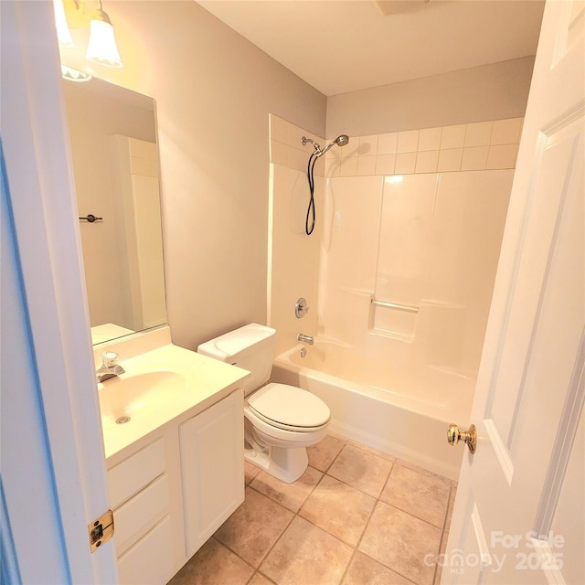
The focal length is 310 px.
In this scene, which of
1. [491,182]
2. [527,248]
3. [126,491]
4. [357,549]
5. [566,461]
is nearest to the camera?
[566,461]

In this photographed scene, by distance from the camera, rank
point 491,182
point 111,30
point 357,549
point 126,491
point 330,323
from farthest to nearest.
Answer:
1. point 330,323
2. point 491,182
3. point 357,549
4. point 111,30
5. point 126,491

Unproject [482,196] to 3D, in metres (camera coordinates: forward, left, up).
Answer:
(2.05, -1.24, 0.63)

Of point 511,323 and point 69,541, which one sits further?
point 511,323

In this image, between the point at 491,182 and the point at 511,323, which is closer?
the point at 511,323

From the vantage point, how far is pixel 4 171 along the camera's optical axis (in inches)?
13.0

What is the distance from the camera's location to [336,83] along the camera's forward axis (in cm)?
221

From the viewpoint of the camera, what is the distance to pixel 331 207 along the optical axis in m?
2.61

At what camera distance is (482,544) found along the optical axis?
25.9 inches

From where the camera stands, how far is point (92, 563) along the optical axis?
0.48m

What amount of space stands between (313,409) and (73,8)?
191cm

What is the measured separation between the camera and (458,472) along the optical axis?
179 centimetres

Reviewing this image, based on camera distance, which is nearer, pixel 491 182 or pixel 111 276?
pixel 111 276

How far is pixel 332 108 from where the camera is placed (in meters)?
2.44

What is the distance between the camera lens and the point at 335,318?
2.76 metres

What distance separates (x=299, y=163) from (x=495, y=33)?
4.10 feet

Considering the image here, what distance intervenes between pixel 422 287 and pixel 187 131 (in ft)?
6.04

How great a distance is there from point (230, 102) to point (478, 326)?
6.91 ft

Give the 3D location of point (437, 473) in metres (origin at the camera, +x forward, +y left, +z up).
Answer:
(1.85, -0.85, -1.06)

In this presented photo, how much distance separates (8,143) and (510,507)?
890mm

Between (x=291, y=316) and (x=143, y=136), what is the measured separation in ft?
5.07

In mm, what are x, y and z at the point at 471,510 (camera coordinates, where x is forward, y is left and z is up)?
(760, -433, -528)

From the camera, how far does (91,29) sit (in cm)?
107
